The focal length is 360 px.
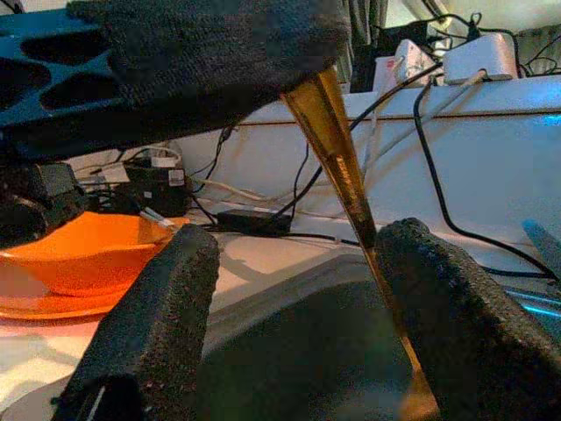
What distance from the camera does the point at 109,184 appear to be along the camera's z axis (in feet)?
2.321

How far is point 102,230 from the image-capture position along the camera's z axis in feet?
1.440

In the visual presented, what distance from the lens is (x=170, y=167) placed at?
0.730 m

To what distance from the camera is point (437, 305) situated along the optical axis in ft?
0.239

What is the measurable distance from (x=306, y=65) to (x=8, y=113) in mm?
62

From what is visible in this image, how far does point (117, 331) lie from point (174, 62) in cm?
5.4

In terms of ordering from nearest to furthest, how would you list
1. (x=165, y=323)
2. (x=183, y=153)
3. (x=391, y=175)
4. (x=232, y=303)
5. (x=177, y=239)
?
(x=165, y=323), (x=177, y=239), (x=232, y=303), (x=391, y=175), (x=183, y=153)

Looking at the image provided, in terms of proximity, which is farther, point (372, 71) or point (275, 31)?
point (372, 71)

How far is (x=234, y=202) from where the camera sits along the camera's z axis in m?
0.702

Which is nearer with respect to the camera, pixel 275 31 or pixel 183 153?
pixel 275 31

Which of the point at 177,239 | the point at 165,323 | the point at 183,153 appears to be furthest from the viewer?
the point at 183,153

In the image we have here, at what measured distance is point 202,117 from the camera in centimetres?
7.8

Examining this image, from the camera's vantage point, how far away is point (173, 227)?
0.397 metres

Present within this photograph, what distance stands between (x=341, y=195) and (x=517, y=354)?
6.2 centimetres

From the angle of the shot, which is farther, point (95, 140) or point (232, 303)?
point (232, 303)

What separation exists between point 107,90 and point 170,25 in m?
0.019

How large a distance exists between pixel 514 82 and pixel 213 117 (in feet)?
1.410

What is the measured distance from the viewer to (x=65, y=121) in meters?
0.071

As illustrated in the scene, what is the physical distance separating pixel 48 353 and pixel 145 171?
1.599ft

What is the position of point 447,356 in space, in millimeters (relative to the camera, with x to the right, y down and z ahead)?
(33, 30, 70)

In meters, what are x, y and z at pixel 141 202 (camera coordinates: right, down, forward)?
(-0.278, -0.009, 0.706)

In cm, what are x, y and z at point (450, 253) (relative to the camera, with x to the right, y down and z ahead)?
(3.7, 1.0, 7.7)

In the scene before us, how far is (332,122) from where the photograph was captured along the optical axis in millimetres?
89
